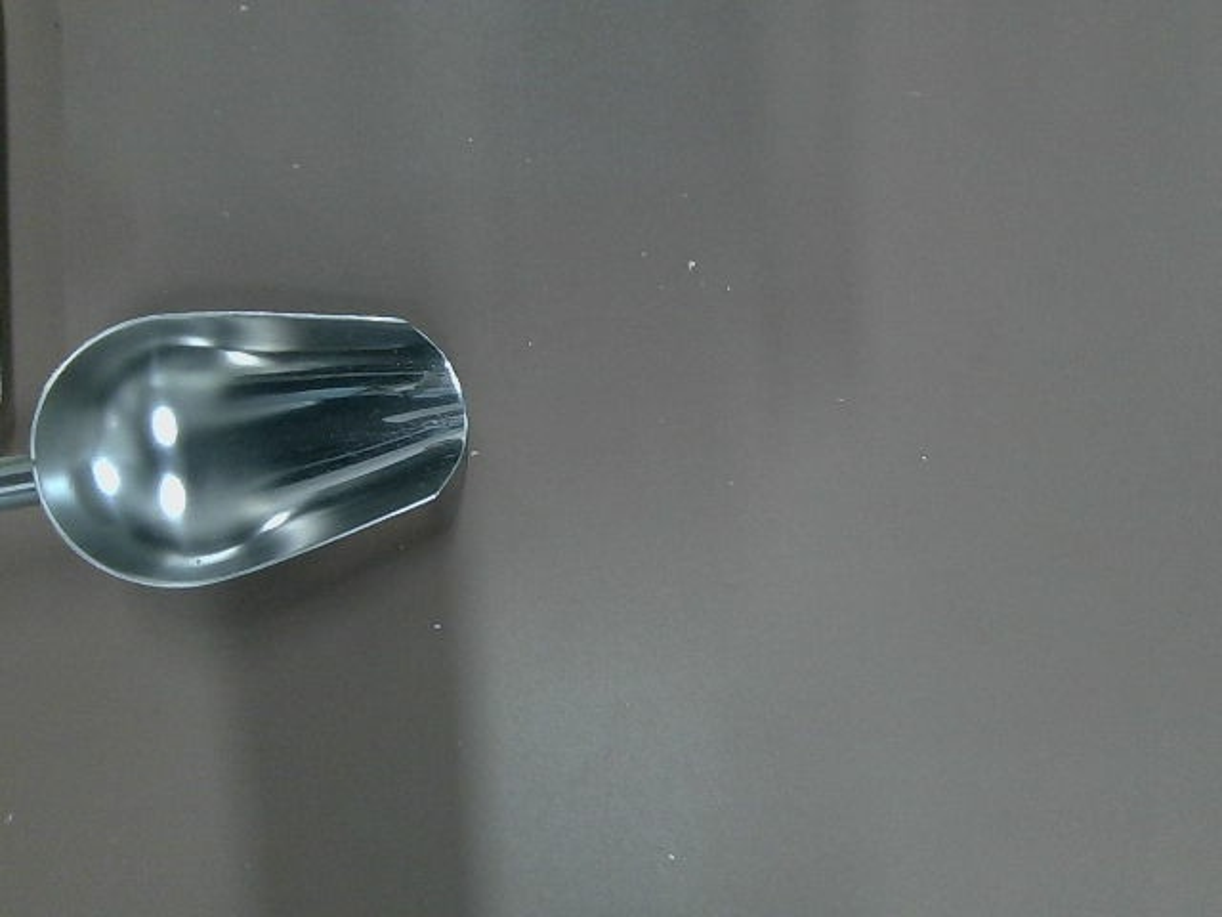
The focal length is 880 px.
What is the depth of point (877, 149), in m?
0.35
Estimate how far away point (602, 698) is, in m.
0.36
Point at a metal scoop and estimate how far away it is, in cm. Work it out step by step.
Position in the image: (247, 449)
Opposite edges: (234, 312), (234, 579)
Span in the image = 579 - 312 = 267 px
Physical span ≈ 9.9 cm
Depth = focal length * physical span / span in the image = 880 * 9.9 / 267 = 32.6 cm
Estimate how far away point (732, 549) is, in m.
0.36
